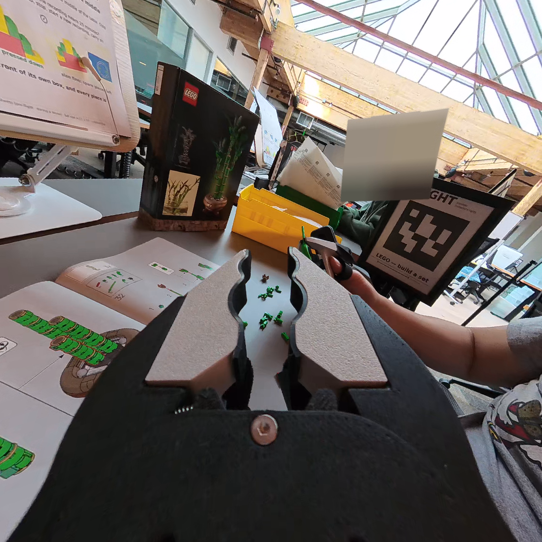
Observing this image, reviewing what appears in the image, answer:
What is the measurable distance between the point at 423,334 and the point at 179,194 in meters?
0.493

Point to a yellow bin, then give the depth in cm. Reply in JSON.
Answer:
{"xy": [272, 220], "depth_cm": 57.1}

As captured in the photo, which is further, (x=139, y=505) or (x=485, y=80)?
(x=485, y=80)

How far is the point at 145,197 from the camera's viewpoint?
43.5cm

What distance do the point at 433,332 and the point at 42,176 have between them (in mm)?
674

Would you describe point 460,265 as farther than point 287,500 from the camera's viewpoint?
Yes

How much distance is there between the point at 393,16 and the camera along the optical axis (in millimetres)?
4893

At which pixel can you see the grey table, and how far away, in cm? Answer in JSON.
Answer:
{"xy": [176, 234], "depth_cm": 46.3}

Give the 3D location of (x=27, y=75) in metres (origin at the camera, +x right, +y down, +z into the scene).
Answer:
(-0.261, -0.210, 0.244)

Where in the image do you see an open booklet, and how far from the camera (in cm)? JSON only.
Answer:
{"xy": [88, 308], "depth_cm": 23.8}

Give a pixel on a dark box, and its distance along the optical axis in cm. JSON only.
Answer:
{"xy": [193, 164], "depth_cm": 42.4}

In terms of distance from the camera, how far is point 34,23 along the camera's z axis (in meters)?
0.245

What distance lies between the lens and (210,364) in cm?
6.8

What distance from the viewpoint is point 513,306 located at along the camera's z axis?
413.6 centimetres

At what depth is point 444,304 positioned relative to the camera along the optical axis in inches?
137.16

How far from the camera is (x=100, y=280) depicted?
269mm

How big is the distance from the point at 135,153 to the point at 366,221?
118.70 inches

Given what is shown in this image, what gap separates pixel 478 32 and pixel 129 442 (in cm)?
783.5

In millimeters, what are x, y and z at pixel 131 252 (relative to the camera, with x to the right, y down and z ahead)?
(-219, -29, 356)

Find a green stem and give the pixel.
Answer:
(304,245)

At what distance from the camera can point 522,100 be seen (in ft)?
14.754

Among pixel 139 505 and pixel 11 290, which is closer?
pixel 139 505
